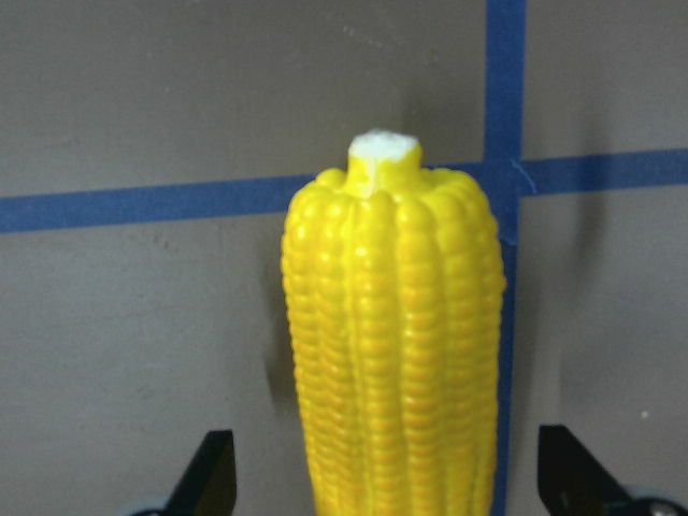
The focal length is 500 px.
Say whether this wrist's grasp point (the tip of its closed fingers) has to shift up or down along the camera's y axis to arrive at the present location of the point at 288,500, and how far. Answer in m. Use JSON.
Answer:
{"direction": "down", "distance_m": 0.026}

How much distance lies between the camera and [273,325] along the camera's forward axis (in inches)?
5.91

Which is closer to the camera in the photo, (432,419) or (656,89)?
(432,419)

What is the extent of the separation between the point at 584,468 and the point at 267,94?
0.121 meters

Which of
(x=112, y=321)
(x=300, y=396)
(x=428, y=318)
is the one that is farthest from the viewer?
(x=112, y=321)

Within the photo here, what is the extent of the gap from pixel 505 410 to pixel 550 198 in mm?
69

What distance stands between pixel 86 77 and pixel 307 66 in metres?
0.057

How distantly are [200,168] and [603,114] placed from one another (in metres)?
0.108

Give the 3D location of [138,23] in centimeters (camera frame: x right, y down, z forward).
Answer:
(-5.1, -5.9, 12.3)

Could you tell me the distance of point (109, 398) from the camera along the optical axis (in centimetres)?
15.9

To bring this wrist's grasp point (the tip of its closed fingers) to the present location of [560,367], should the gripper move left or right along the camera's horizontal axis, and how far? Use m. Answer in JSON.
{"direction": "right", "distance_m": 0.055}

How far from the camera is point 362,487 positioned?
0.116 metres

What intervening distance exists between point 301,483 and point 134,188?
0.110 m

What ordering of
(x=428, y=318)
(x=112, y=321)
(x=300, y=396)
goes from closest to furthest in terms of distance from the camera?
(x=428, y=318), (x=300, y=396), (x=112, y=321)

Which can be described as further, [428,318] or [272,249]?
[272,249]

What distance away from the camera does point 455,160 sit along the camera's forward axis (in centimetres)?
13.4

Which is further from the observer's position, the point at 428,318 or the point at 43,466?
the point at 43,466

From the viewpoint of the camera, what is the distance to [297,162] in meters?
0.134

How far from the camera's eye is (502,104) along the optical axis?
13.0 centimetres

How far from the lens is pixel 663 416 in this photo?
0.532 ft

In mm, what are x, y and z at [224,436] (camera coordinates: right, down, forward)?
(-34, 50, 140)

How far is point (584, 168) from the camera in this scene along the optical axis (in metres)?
0.135

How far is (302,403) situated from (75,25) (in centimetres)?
10.9

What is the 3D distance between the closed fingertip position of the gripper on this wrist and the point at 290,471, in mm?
35

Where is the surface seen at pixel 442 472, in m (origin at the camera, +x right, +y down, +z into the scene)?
(0.022, 0.048, 0.112)

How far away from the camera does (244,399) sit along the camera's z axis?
0.159m

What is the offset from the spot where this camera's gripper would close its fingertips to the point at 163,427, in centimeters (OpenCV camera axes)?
(-7.1, -0.3, 0.2)
